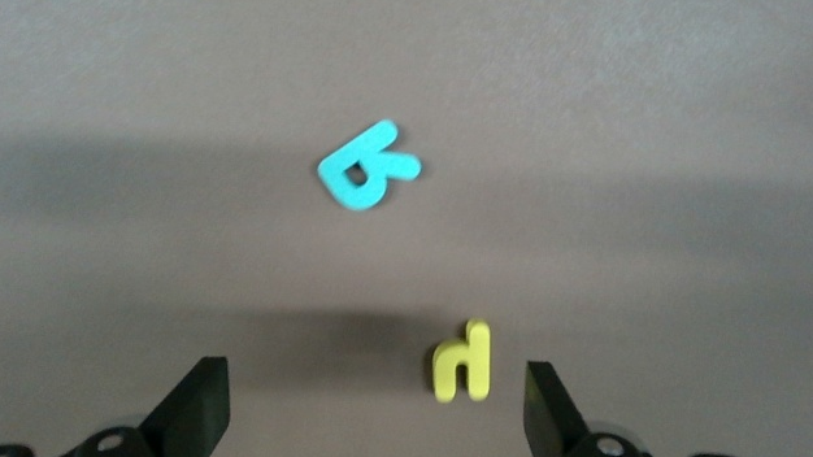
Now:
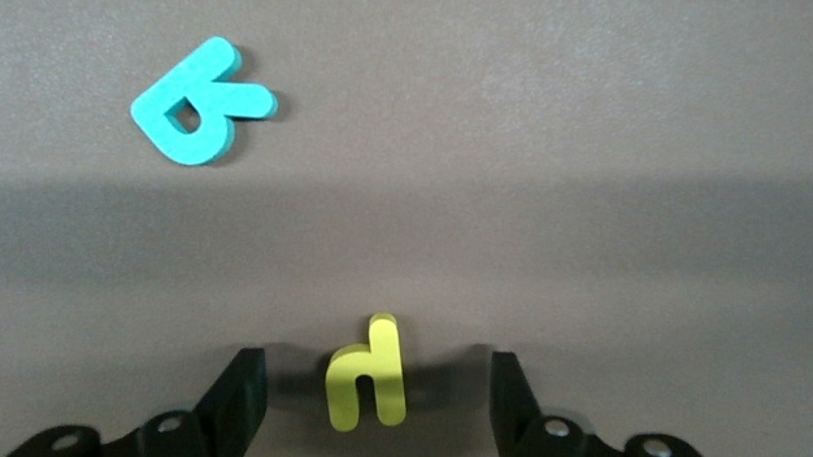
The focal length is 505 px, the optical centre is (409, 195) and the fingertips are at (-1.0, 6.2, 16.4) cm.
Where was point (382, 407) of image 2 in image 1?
[473, 387]
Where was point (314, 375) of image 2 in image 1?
[423, 361]
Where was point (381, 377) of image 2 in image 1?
[474, 366]
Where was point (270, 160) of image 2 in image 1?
[411, 207]
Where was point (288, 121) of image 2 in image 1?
[427, 180]
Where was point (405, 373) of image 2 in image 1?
[492, 364]
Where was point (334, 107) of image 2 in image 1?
[460, 172]
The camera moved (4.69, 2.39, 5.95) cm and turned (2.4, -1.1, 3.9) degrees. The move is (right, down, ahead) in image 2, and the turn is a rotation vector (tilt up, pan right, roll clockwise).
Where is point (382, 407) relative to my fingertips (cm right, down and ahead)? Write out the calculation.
Match in image 1: (473, 387)
Lens distortion: small
With the camera's turn undone = (473, 387) rotated by (-2.4, 1.1, -3.9) degrees = (498, 407)
Shift in x = 498 - 382 = 116 px
Pixels from centre = 498 - 409 = 89 px
Depth = (focal length * move right - pixels from centre * move ahead) / shift = (505 * 4.69 - 89 * 5.95) / 116 = (2368.45 - 529.55) / 116 = 1838.9 / 116 = 15.9 cm
Right of the camera = (x - centre x) * depth / focal length = (382 - 409) * 15.9 / 505 = -0.9 cm
Down from the camera = (y - centre y) * depth / focal length = (407 - 195) * 15.9 / 505 = 6.7 cm
Offset = (right, down, depth) - fingertips = (-0.9, 6.7, 15.9) - (-1.0, 6.2, 16.4) = (0.1, 0.5, -0.5) cm
Would the fingertips close on that exact spot? yes
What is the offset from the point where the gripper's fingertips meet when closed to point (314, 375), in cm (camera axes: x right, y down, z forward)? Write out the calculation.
Match in image 1: (423, 361)
Lens distortion: small
With the camera's turn undone = (423, 361) rotated by (-2.4, 1.1, -3.9) degrees = (445, 383)
Shift in x = 445 - 314 = 131 px
Pixels from centre = 445 - 409 = 36 px
Depth = (focal length * move right - pixels from centre * move ahead) / shift = (505 * 4.69 - 36 * 5.95) / 131 = (2368.45 - 214.2) / 131 = 2154.25 / 131 = 16.4 cm
Right of the camera = (x - centre x) * depth / focal length = (314 - 409) * 16.4 / 505 = -3.1 cm
Down from the camera = (y - centre y) * depth / focal length = (375 - 195) * 16.4 / 505 = 5.8 cm
Offset = (right, down, depth) - fingertips = (-3.1, 5.8, 16.4) - (-1.0, 6.2, 16.4) = (-2.1, -0.4, 0.0) cm
Would the fingertips close on that exact spot? maybe
